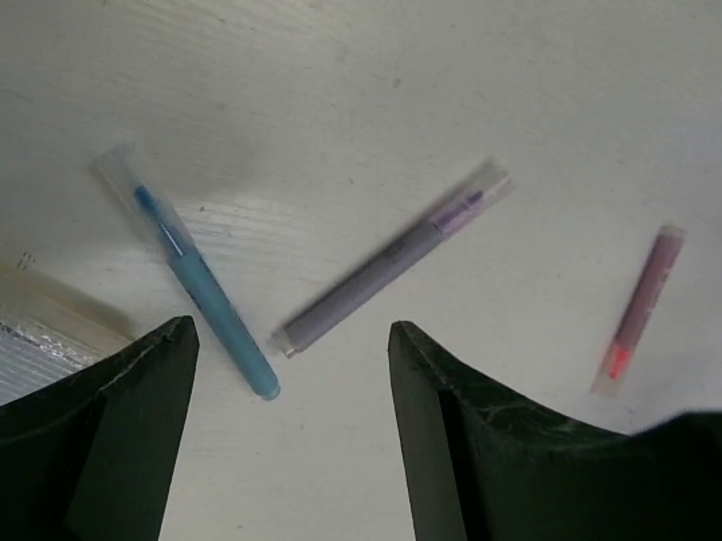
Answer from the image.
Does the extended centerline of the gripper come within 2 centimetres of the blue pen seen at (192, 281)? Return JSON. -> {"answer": false}
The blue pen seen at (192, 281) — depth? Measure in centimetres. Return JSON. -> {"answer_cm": 18.4}
